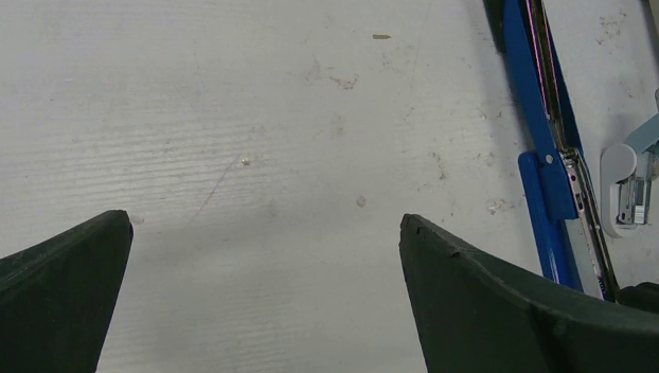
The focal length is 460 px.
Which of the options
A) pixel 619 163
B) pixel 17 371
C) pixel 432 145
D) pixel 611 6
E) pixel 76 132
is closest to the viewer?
pixel 17 371

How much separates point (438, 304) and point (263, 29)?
0.22m

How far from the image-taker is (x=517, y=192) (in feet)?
1.10

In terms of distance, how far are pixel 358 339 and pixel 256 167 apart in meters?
0.12

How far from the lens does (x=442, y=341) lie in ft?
0.38

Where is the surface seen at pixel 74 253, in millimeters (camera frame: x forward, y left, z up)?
(104, 61, -16)

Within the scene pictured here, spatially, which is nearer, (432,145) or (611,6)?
(432,145)

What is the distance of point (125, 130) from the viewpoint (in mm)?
251

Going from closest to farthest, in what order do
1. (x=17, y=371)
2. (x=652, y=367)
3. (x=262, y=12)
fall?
(x=652, y=367) < (x=17, y=371) < (x=262, y=12)

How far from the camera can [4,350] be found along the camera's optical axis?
0.253ft

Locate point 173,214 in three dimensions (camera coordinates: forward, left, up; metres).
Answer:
(0.258, 0.091, -0.016)

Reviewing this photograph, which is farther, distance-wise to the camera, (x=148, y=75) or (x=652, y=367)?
(x=148, y=75)

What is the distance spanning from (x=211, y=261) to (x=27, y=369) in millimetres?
180

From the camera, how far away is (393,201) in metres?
0.30

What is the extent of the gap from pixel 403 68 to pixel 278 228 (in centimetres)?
13.6

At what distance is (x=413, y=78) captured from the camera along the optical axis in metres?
0.31

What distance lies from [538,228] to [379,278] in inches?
4.73

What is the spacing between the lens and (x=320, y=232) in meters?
0.29

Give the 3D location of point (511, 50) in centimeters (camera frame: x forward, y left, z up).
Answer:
(32.2, -12.2, 9.3)

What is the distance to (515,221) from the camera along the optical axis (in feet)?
1.09

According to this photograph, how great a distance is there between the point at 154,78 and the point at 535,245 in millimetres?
277

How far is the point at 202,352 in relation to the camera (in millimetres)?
260

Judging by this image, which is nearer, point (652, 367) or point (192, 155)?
point (652, 367)
